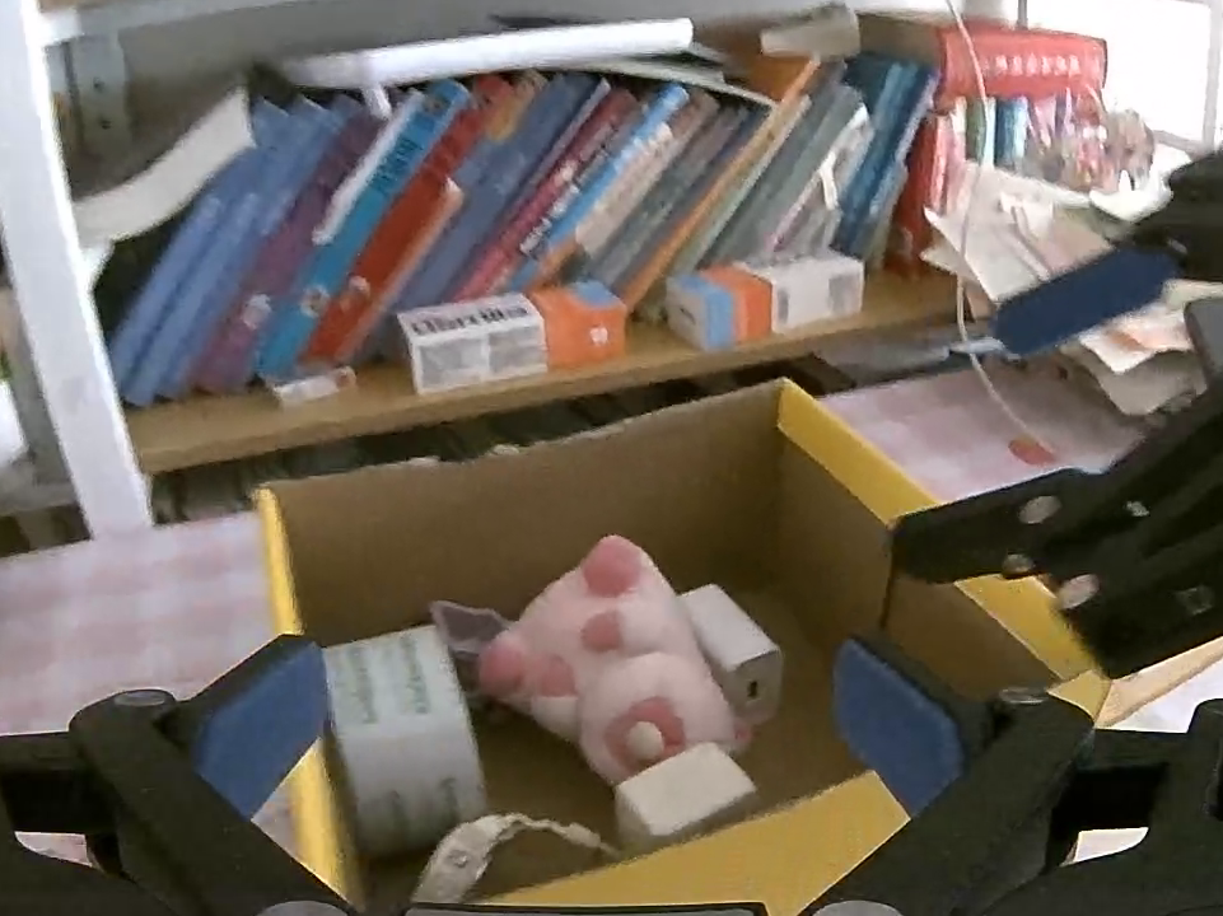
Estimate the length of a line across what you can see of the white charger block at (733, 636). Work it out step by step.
True size ≈ 6.2 cm
Edge pixels: (708, 585), (773, 714)
Size in pixels = √((773 - 708)² + (714 - 585)²) = 144 px
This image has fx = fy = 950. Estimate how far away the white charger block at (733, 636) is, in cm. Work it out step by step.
Depth = focal length · true size / size in pixels = 950 · 6.2 / 144 = 40.9 cm
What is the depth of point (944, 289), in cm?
73.5
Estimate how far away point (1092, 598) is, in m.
0.14
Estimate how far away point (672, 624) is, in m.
0.35
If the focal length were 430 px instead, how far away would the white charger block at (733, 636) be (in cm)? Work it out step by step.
Depth = focal length · true size / size in pixels = 430 · 6.2 / 144 = 18.5 cm
